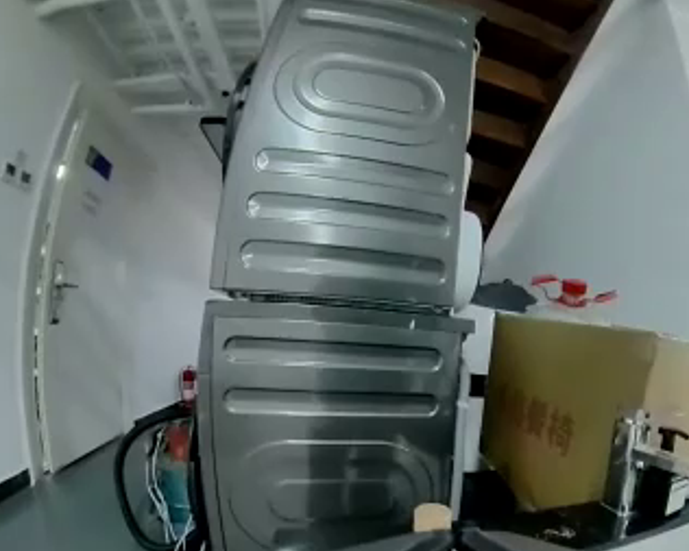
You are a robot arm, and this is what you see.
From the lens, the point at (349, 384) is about 23.6 inches away.
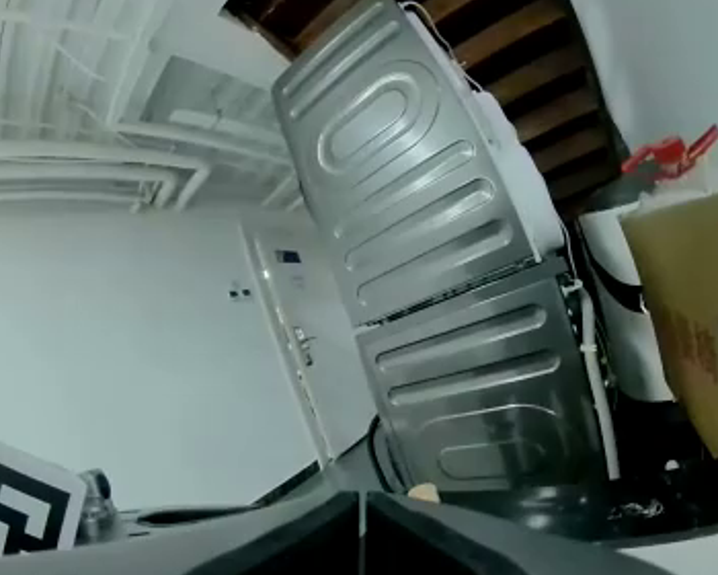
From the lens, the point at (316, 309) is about 108.9 inches away.
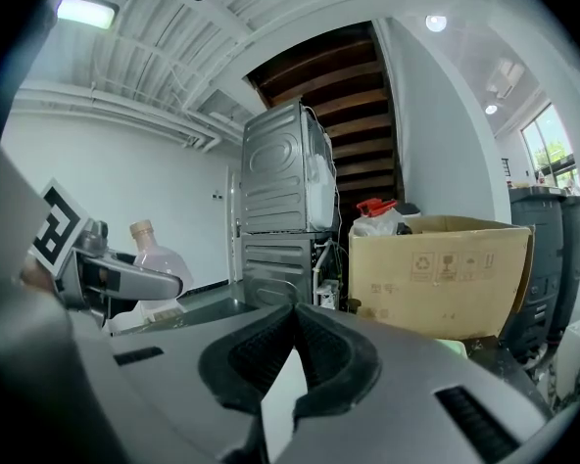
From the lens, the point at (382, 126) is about 46.1 inches away.
